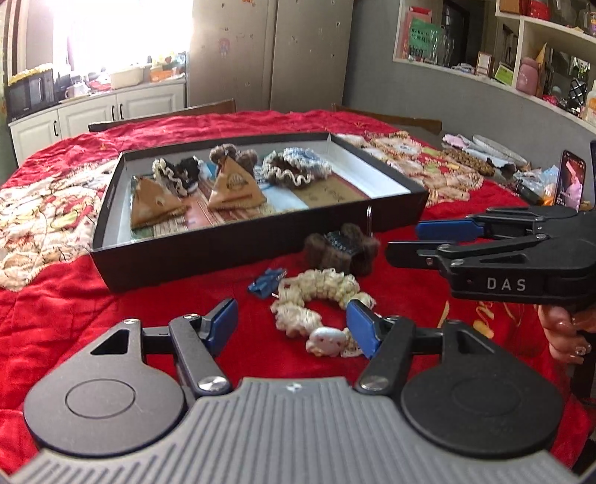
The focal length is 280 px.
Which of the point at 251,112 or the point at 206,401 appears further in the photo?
the point at 251,112

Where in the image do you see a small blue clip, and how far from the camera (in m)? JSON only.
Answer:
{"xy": [266, 283], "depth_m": 0.196}

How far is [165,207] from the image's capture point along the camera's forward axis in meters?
0.243

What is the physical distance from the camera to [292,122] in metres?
0.603

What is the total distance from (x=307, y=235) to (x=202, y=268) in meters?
0.087

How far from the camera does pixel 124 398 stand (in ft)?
0.156

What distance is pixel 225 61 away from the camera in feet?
3.869

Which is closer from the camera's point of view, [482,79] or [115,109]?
[482,79]

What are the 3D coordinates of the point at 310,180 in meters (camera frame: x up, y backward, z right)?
(0.069, -0.339, 0.019)

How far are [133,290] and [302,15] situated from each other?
1.582 metres

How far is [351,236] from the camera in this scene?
8.69 inches

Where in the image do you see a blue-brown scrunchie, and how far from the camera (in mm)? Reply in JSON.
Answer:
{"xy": [298, 171], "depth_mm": 328}

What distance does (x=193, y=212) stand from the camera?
0.862 ft

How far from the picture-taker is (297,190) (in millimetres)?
317

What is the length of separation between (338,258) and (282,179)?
150mm

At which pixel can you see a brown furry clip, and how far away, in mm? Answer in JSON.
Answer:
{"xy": [341, 248], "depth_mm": 205}

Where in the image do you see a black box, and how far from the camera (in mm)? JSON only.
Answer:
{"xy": [231, 257], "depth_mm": 207}

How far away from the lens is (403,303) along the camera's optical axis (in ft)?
0.639

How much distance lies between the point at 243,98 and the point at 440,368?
152.4 cm

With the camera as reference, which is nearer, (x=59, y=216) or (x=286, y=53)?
(x=59, y=216)

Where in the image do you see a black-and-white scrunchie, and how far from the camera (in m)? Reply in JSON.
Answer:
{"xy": [179, 173], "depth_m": 0.272}

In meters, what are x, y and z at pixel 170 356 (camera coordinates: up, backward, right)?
(-0.071, -0.141, -0.074)

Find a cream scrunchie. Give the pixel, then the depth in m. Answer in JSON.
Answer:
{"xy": [317, 302], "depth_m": 0.189}
